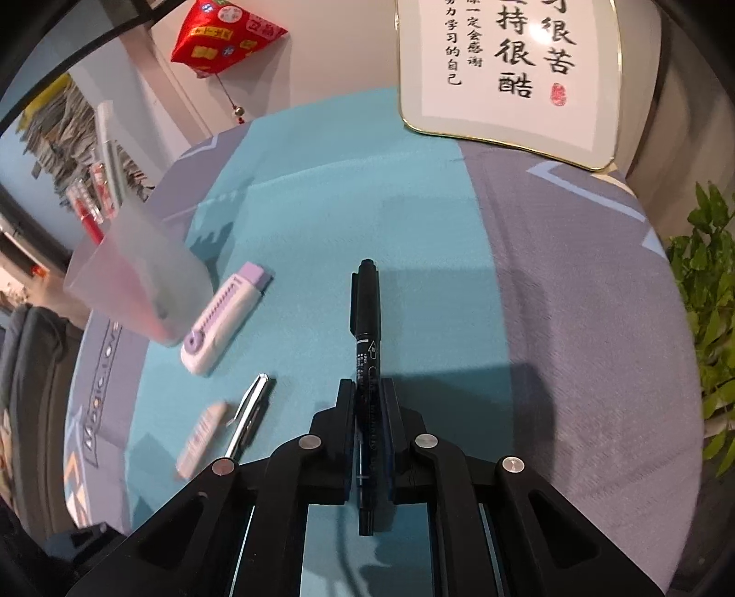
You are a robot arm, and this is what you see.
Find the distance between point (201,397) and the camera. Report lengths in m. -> 0.149
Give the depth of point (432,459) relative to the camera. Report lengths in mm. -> 71
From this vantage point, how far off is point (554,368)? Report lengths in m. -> 0.114
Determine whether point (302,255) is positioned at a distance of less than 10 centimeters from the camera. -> no
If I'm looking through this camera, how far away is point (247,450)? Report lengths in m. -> 0.129
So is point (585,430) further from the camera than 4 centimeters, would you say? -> yes
